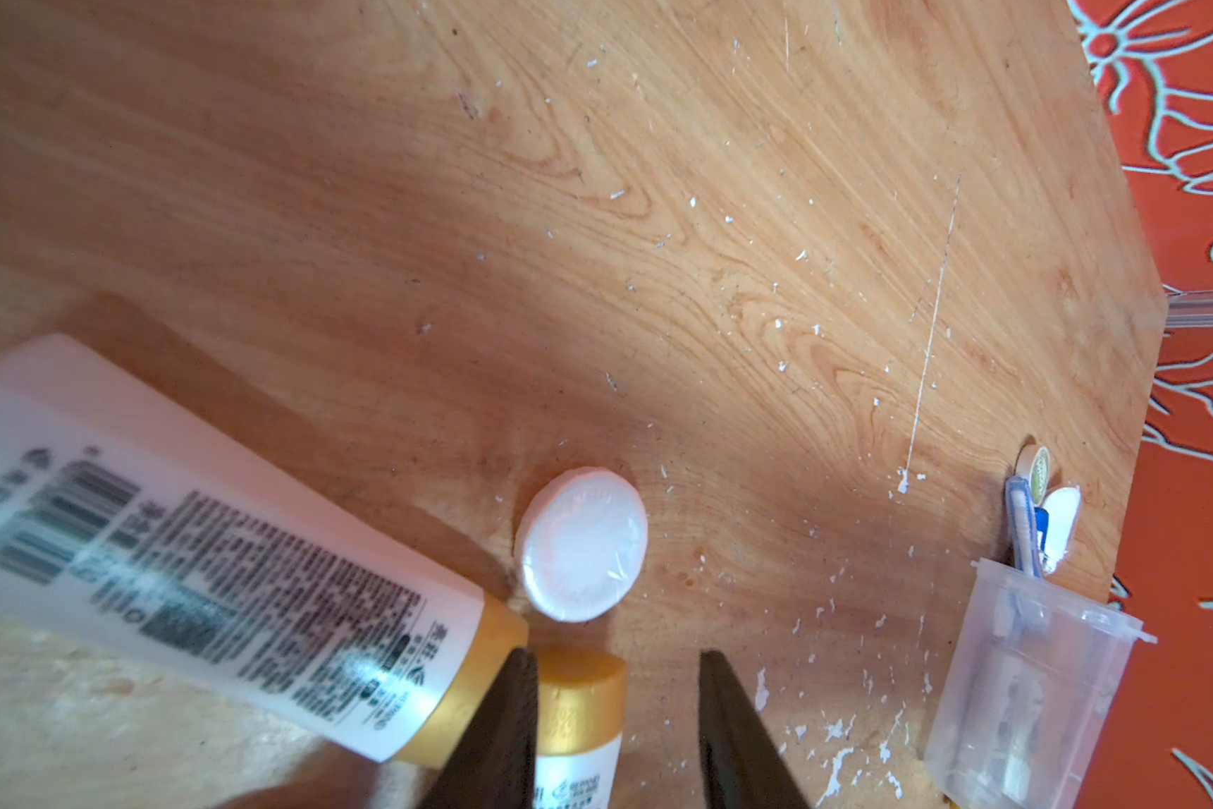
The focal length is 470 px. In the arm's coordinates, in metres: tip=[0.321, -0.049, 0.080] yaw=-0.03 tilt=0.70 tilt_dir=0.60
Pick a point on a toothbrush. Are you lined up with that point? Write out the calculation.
Toothbrush: pixel (1023, 525)
Going straight down, the gripper lands at: (523, 578)
Gap right in the picture ≈ 0.387 m
Gap up in the picture ≈ -0.054 m (as if seen from straight overhead; perspective puts the point's pixel above the landing spot)
Picture right, in the arm's axes = (cos(yaw), sin(yaw)) = (cos(-0.03), sin(-0.03)) = (1.000, -0.030)
Picture up, in the arm's axes = (-sin(yaw), cos(yaw)) = (0.030, 1.000)
Move = gap right · picture right + gap up · picture up = 0.387 · (1.000, -0.030) + (-0.054) · (0.030, 1.000) = (0.385, -0.066) m
New position = tip + move = (0.321, -0.049) + (0.385, -0.066) = (0.706, -0.115) m
Length of the move = √(0.385² + (-0.066)²) = 0.391 m
Lined up (within 0.02 m)? 0.391 ≥ 0.02, so no
